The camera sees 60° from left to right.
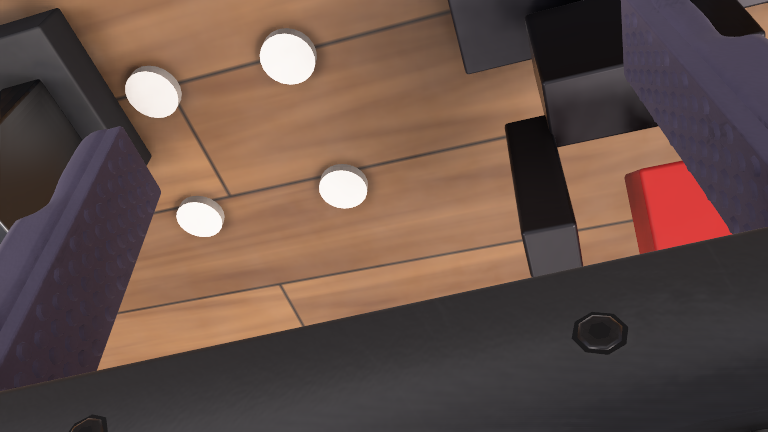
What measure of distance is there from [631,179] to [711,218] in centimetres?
4.4

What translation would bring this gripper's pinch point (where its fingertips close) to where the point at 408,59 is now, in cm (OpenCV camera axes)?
(1.9, -7.6, 28.7)

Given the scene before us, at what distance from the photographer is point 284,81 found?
44.3cm

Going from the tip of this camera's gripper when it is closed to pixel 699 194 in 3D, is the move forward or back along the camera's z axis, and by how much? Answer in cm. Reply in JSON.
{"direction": "forward", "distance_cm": 13.2}

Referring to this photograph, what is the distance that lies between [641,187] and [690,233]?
2.8 centimetres

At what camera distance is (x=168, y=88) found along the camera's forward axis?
1.480 feet

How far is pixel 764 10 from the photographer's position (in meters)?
0.404

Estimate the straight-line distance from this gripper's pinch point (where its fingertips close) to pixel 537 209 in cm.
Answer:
16.7

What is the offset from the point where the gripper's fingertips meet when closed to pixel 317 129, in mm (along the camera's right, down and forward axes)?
(-44, -35, 325)

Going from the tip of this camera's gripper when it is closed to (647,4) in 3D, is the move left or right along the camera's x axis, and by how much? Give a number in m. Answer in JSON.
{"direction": "right", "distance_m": 0.054}

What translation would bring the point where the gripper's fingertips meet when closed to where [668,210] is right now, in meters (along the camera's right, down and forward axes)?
(0.124, 0.024, 0.135)

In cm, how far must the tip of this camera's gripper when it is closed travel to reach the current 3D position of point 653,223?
18.3

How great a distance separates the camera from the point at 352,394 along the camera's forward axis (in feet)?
0.202

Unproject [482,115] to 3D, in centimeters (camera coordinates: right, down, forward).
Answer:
(6.8, -6.9, 46.1)

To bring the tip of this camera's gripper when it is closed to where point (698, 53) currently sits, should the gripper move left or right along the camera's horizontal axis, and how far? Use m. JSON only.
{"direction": "right", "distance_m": 0.056}

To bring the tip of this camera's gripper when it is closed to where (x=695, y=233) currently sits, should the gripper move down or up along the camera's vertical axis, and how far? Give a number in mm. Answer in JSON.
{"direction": "down", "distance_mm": 33}

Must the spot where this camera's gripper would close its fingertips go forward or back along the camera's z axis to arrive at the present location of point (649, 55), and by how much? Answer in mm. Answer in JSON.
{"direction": "back", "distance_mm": 24}

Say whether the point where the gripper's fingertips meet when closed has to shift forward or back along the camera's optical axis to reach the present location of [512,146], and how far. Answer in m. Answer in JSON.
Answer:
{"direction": "forward", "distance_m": 0.191}

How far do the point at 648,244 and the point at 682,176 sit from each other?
0.118 feet

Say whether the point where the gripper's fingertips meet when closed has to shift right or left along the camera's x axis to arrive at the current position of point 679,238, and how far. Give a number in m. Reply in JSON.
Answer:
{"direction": "right", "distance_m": 0.129}
